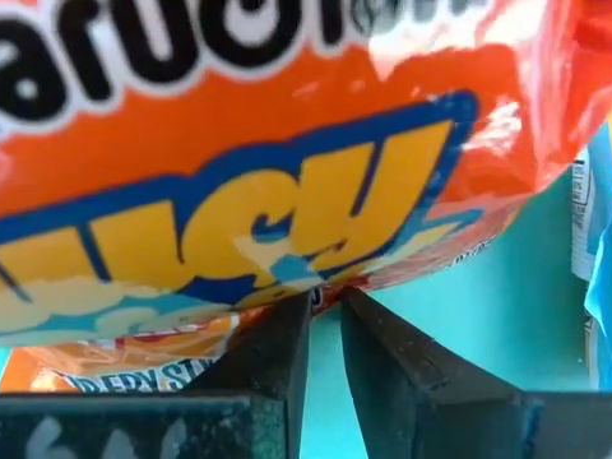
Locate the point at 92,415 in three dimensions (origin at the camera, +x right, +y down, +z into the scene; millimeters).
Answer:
(-18, 16, 34)

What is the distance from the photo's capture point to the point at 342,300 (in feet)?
0.331

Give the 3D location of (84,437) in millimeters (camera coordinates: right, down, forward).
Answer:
(-19, 18, 35)

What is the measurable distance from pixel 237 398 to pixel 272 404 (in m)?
0.014

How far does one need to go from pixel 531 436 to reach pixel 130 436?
0.116ft

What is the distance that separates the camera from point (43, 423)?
3.4 centimetres

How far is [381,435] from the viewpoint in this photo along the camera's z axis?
7.6cm

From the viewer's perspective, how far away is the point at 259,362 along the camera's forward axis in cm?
6.5

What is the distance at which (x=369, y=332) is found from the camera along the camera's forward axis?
80 mm

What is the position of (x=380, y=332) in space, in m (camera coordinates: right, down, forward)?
(0.014, 0.019, 0.079)

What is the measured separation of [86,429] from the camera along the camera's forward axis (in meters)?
0.034

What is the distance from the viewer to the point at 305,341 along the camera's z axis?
8.5cm

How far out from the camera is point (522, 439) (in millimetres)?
38

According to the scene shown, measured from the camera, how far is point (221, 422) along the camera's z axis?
35 millimetres
